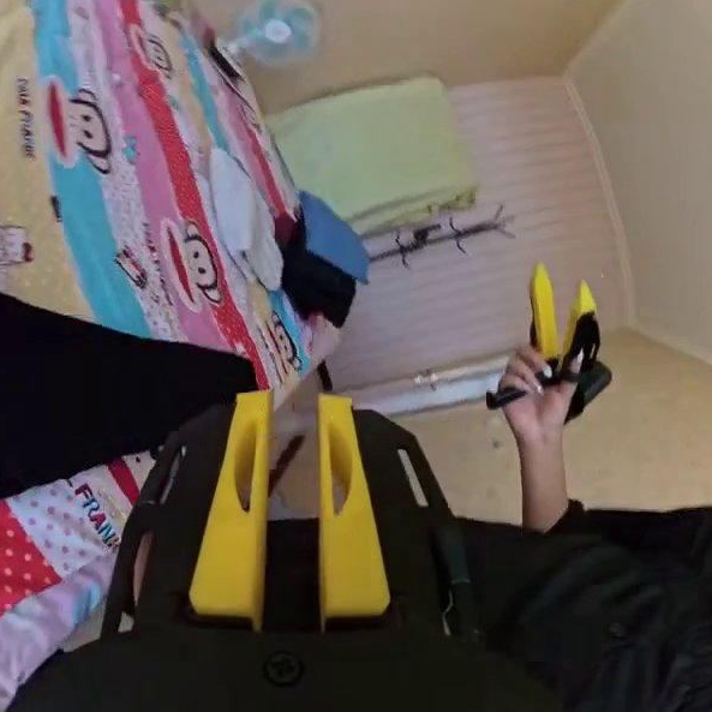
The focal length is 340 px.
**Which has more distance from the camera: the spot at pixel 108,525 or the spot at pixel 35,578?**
The spot at pixel 108,525

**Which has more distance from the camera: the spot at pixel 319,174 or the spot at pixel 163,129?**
The spot at pixel 319,174

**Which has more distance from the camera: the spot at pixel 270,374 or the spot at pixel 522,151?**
The spot at pixel 522,151

